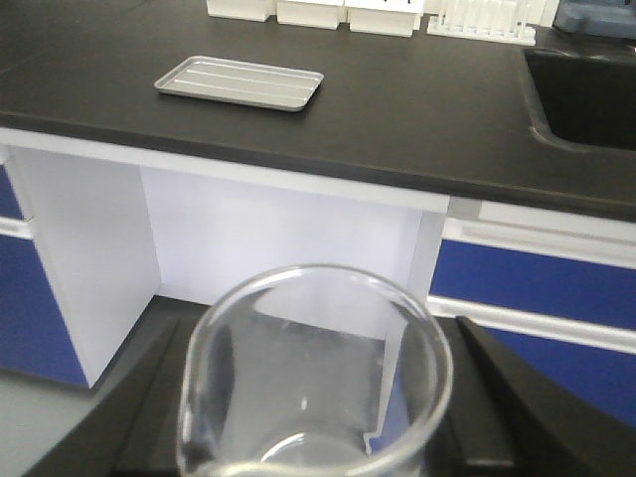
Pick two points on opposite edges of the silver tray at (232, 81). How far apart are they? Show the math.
Real size ≈ 24.0 cm
Edge pixels: (169, 72), (312, 93)
Apparent size = √((312 − 169)² + (93 − 72)²) = 145 px
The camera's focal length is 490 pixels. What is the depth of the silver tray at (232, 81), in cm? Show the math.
Distance from the camera = focal length × real size ÷ apparent size = 490 × 24.0 ÷ 145 = 81.1 cm
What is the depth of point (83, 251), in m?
1.008
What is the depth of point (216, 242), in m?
1.268
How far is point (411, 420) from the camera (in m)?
0.097
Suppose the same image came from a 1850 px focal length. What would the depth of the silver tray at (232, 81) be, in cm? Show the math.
Distance from the camera = focal length × real size ÷ apparent size = 1850 × 24.0 ÷ 145 = 306.2 cm
